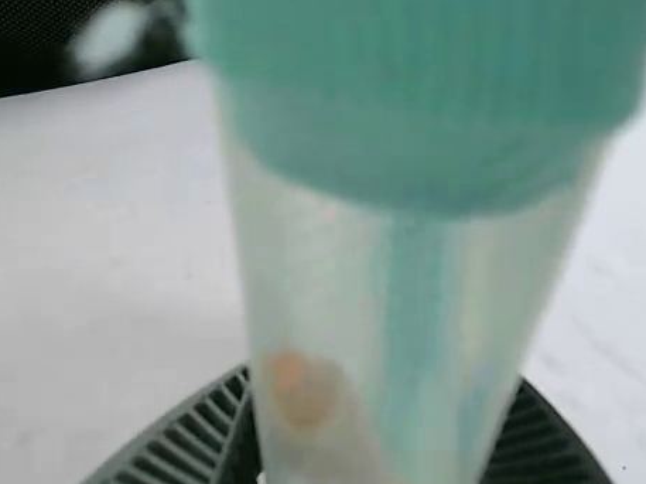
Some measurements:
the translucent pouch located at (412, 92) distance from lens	5.9 inches
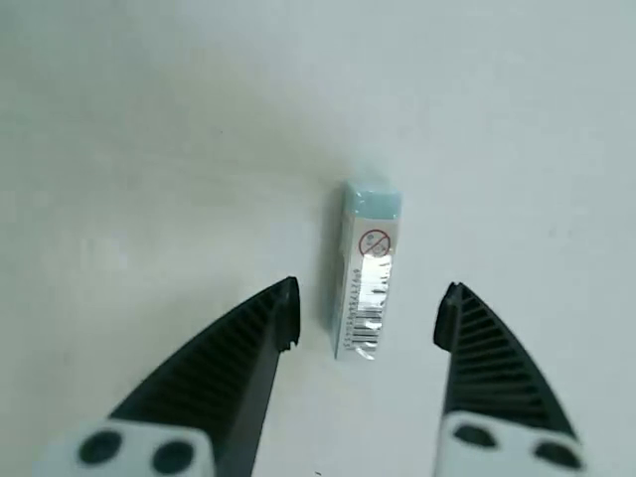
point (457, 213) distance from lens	7.1 inches
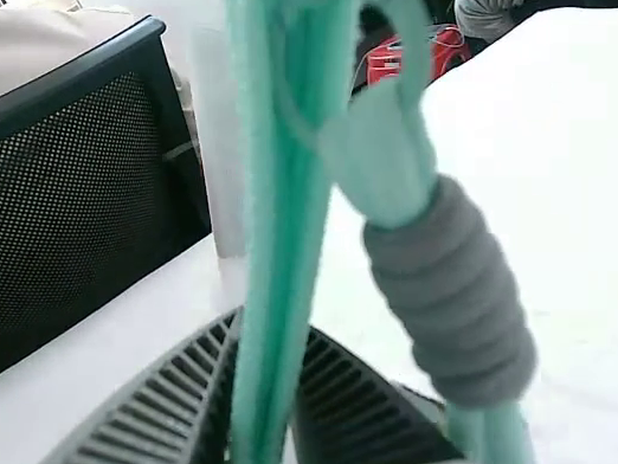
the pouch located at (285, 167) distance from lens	3.1 inches
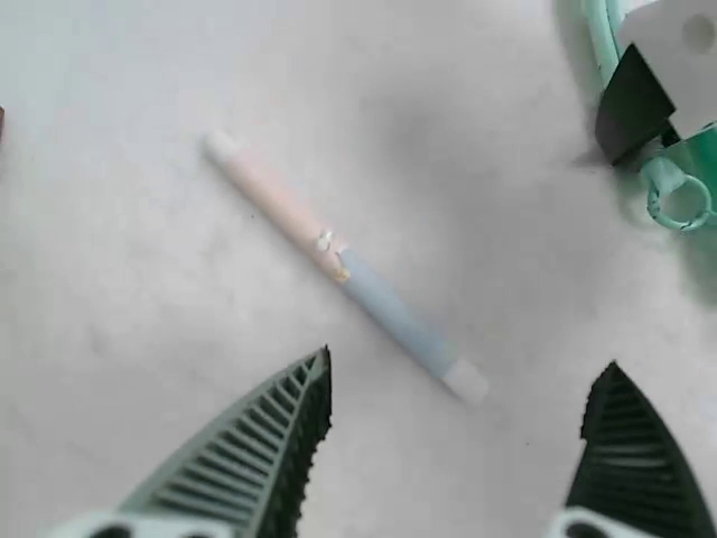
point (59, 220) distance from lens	8.1 inches
